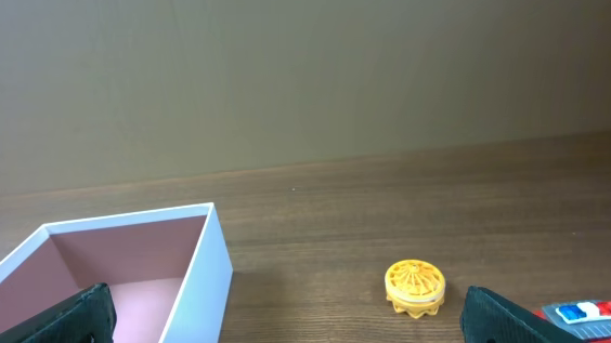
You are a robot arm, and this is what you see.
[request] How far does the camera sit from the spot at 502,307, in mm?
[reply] About 80 mm
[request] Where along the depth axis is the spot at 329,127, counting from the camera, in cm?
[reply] About 61 cm
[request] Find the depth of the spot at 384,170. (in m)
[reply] About 0.57 m
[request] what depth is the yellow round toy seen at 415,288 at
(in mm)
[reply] About 308 mm
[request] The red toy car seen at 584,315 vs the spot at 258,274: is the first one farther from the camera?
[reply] No
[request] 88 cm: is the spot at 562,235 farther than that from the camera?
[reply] No
